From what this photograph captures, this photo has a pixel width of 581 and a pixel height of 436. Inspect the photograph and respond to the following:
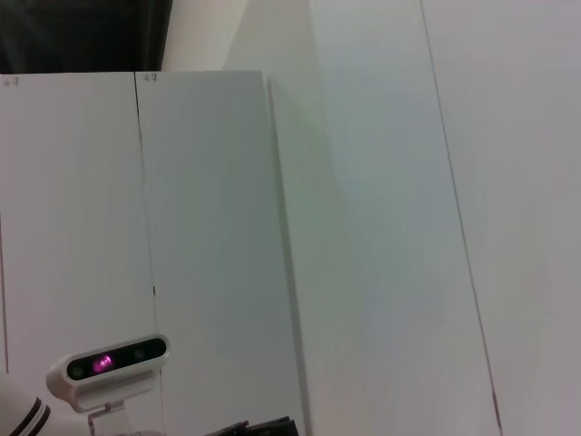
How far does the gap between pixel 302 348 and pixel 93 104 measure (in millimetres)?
782

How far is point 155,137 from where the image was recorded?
135.8 centimetres

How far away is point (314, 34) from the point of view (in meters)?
1.137

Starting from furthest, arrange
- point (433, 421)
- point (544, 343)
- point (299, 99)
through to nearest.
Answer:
point (299, 99) → point (433, 421) → point (544, 343)

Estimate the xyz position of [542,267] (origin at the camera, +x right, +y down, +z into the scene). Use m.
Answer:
(0.267, 0.052, 0.602)

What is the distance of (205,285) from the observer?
134.3 centimetres

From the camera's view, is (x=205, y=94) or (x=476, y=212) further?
(x=205, y=94)

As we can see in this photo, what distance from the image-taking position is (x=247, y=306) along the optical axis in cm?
135.7

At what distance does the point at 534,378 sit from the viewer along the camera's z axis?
0.625m

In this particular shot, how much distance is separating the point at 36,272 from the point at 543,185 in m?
1.106

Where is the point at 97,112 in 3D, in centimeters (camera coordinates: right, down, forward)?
(-48.0, -26.0, 133.7)

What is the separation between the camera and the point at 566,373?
58.1 cm

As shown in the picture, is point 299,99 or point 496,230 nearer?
point 496,230

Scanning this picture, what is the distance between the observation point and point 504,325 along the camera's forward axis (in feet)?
2.186

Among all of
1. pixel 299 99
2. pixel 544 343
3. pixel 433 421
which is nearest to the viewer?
pixel 544 343

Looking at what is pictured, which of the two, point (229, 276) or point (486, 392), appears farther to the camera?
point (229, 276)

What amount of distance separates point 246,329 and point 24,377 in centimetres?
50.4

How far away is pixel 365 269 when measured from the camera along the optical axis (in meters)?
1.002

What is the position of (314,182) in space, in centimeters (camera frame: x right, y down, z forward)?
(3.9, -8.2, 119.7)

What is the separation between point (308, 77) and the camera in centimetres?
118.6

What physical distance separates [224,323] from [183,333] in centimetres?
9.9

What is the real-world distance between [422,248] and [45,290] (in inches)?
35.14

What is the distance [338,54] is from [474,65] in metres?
0.406
